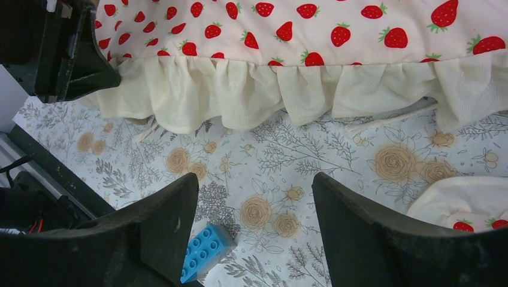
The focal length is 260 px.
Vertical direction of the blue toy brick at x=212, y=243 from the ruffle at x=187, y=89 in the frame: down
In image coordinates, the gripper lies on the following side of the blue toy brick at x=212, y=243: right.
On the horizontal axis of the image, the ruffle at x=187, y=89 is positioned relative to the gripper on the left.
